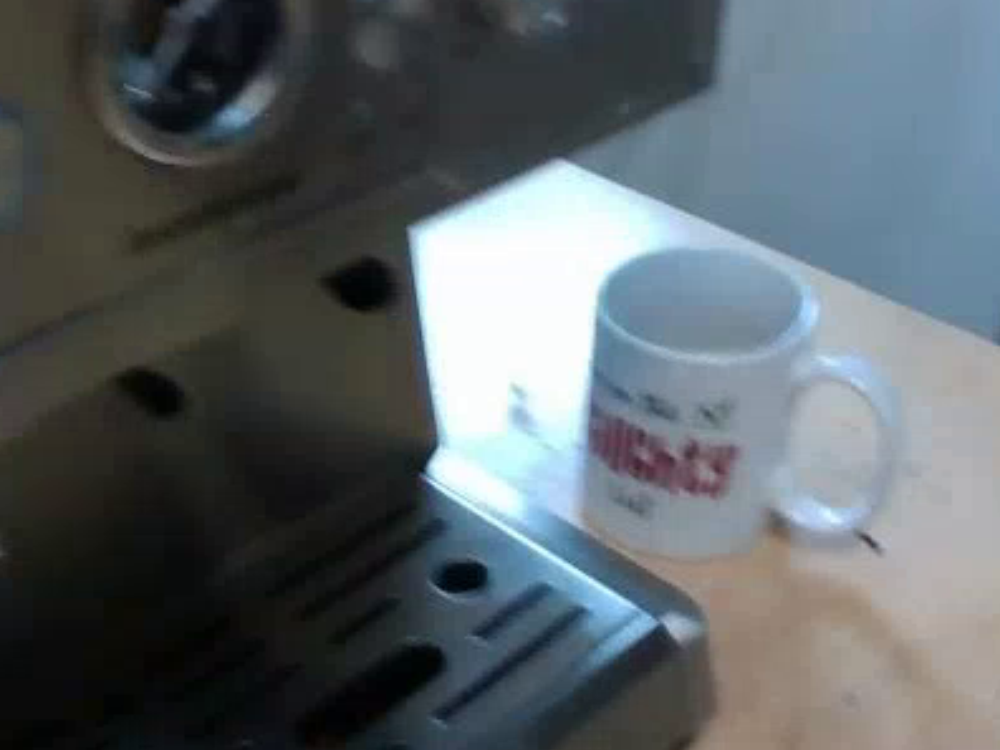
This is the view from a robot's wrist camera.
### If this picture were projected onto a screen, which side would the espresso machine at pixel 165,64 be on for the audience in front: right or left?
left

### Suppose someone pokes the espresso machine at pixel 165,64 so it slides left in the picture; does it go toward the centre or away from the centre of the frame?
away from the centre

